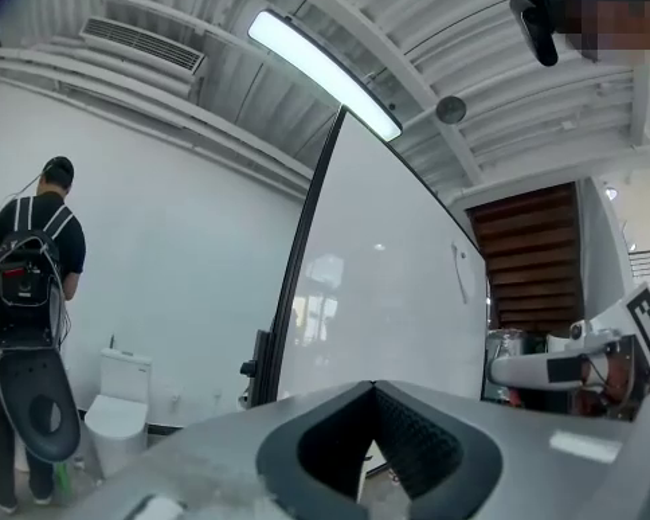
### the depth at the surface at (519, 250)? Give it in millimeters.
1774

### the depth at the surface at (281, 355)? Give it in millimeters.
291

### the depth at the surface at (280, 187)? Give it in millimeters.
2175

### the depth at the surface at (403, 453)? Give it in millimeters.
59

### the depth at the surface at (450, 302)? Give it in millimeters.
634

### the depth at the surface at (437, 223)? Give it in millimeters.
659

